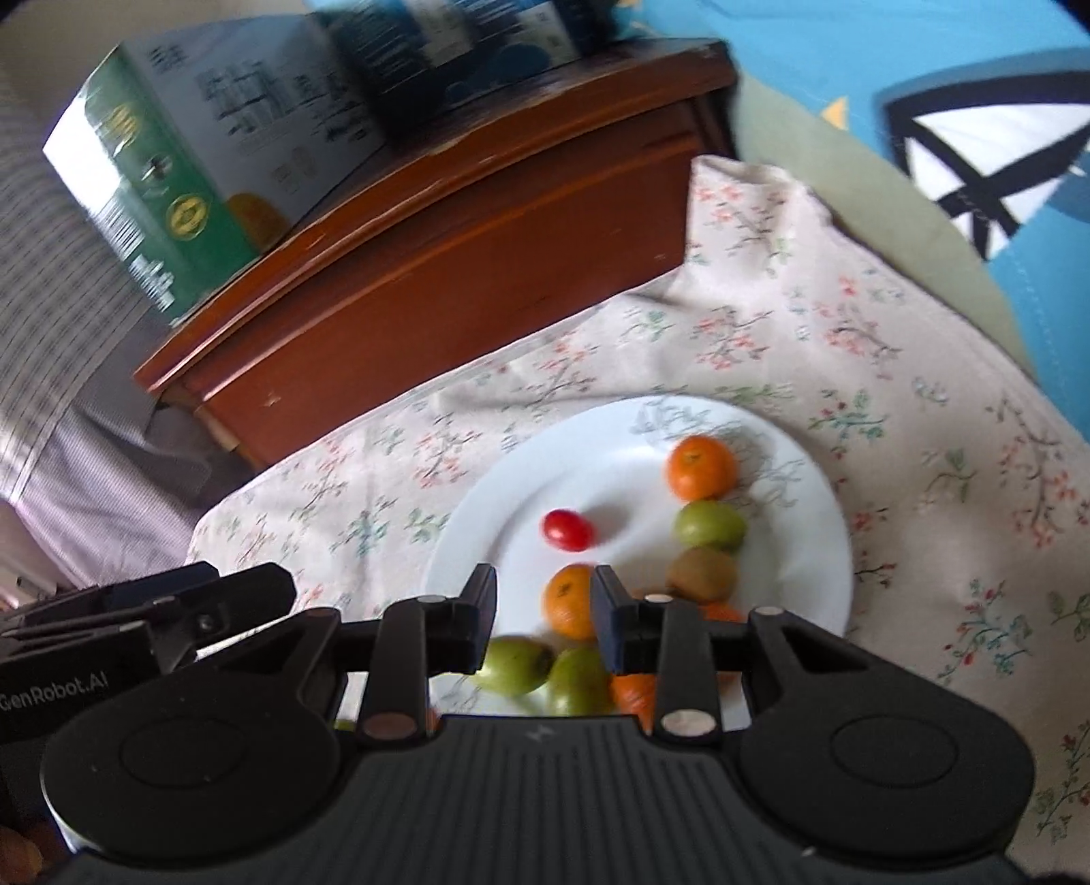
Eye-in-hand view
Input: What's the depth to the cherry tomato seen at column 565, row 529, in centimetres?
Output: 24 centimetres
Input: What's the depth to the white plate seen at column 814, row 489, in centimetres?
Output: 20 centimetres
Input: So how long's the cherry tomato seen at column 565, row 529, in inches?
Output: 1 inch
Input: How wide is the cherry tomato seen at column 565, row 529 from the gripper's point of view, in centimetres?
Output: 2 centimetres
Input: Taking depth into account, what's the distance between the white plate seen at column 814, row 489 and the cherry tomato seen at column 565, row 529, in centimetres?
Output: 12 centimetres
